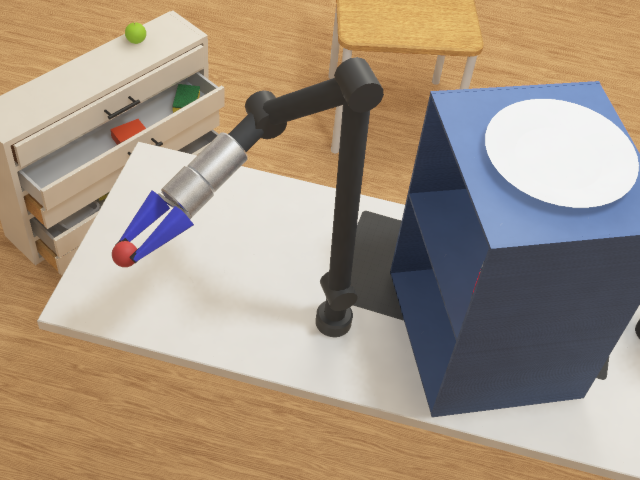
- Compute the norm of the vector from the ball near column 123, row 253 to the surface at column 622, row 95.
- 8.2 feet
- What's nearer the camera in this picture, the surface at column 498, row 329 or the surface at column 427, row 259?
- the surface at column 498, row 329
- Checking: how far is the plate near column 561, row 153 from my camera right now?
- 4.5 feet
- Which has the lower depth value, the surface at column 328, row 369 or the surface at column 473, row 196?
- the surface at column 473, row 196
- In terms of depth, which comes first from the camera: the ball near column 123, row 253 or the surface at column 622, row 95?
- the ball near column 123, row 253
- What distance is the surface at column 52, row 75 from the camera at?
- 7.9 feet
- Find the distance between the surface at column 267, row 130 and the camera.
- 4.6 feet
